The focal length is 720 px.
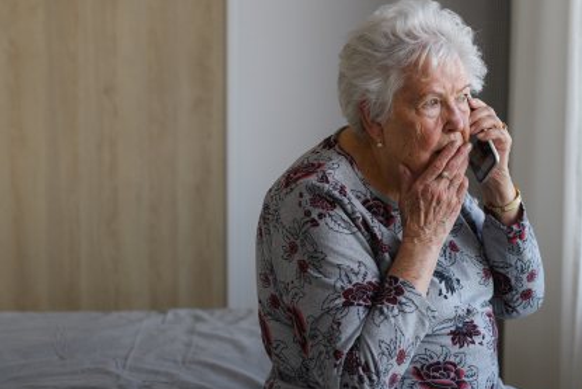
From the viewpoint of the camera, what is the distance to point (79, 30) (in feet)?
10.0

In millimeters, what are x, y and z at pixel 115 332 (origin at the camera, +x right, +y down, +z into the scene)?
(-477, 374, 1935)

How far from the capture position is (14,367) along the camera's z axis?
1.65 metres

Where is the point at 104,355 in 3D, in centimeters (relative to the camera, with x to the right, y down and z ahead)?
(-46, 40, 176)

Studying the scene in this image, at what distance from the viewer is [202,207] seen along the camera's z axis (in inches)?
124

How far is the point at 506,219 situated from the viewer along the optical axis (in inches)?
54.7

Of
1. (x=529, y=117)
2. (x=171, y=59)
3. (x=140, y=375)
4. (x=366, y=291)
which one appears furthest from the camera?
(x=171, y=59)

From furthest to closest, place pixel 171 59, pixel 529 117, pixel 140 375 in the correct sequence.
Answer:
pixel 171 59 → pixel 529 117 → pixel 140 375

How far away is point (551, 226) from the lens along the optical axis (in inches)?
88.8

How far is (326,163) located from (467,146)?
248 millimetres

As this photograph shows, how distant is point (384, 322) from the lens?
1.08 metres

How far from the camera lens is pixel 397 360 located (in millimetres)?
1083

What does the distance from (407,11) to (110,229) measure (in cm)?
217

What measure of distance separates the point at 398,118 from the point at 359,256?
26cm

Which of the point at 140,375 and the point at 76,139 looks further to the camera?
the point at 76,139

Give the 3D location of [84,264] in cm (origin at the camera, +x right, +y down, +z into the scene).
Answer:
(-91, 31, 316)

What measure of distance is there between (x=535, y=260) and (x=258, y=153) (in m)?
1.95

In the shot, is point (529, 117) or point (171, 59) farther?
point (171, 59)

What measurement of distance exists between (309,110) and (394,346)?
7.35ft

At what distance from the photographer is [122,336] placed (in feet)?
6.23

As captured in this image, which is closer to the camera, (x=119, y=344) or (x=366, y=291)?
(x=366, y=291)

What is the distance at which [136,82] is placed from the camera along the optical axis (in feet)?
10.1

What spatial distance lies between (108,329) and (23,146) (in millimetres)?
1426
